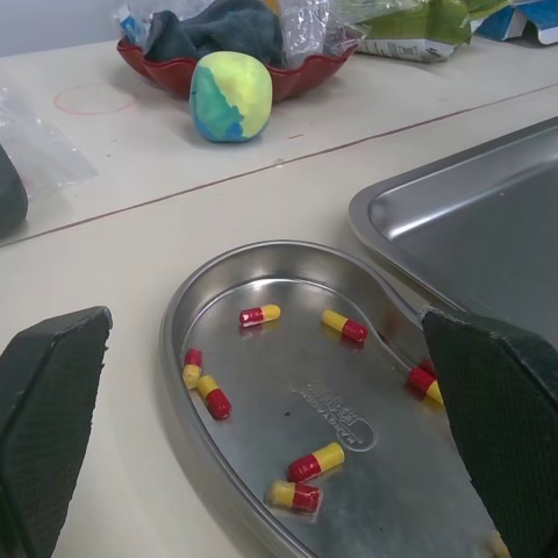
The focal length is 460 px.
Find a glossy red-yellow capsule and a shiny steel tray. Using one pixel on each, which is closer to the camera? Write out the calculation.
Glossy red-yellow capsule: pixel (314, 464), depth ≈ 16.4 cm
Shiny steel tray: pixel (303, 390), depth ≈ 19.6 cm
Depths: 16.4 < 19.6
Closer: glossy red-yellow capsule
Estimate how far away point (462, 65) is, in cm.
53.3
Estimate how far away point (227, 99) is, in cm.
33.9
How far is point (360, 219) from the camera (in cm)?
25.5
